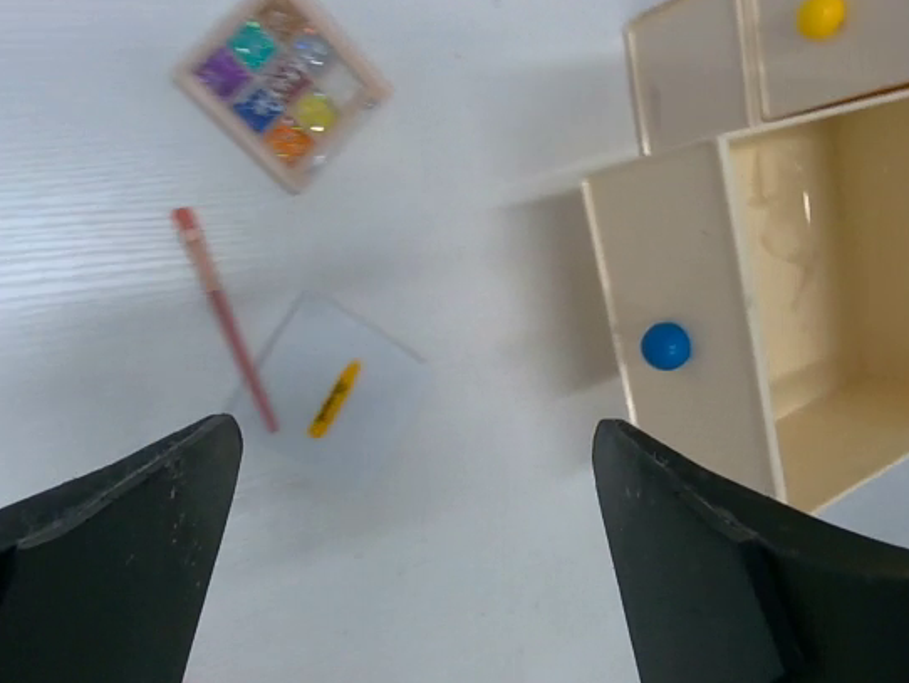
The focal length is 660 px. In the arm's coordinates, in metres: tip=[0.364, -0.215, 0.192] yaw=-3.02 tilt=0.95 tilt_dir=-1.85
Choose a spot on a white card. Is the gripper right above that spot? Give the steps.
White card: at (331, 381)
Spot straight below the gripper: (250, 379)
Offset right in the picture: about 0.036 m
Offset up in the picture: about -0.001 m
Picture right, in the arm's axes = (cos(yaw), sin(yaw)) = (cos(-3.02), sin(-3.02)) = (-0.993, -0.121)
Picture up, in the arm's axes = (-sin(yaw), cos(yaw)) = (0.121, -0.993)
Move = offset right * picture right + offset up * picture up = 0.036 * (-0.993, -0.121) + (-0.001) * (0.121, -0.993) = (-0.036, -0.003) m
New position = tip + move = (0.364, -0.215) + (-0.036, -0.003) = (0.328, -0.218) m
Length of the move = sqrt((-0.036)^2 + (-0.003)^2) = 0.036 m
Lined up (within 0.02 m)? 0.036 >= 0.02, so no
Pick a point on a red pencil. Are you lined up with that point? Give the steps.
Red pencil: at (225, 326)
Spot straight below the gripper: (250, 379)
Offset right in the picture: about -0.011 m
Offset up in the picture: about 0.025 m
Picture right, in the arm's axes = (cos(yaw), sin(yaw)) = (cos(-3.02), sin(-3.02)) = (-0.993, -0.121)
Picture up, in the arm's axes = (-sin(yaw), cos(yaw)) = (0.121, -0.993)
Move = offset right * picture right + offset up * picture up = -0.011 * (-0.993, -0.121) + 0.025 * (0.121, -0.993) = (0.014, -0.023) m
New position = tip + move = (0.364, -0.215) + (0.014, -0.023) = (0.378, -0.238) m
Length of the move = sqrt(0.014^2 + (-0.023)^2) = 0.027 m
Lined up (within 0.02 m)? 0.027 >= 0.02, so no
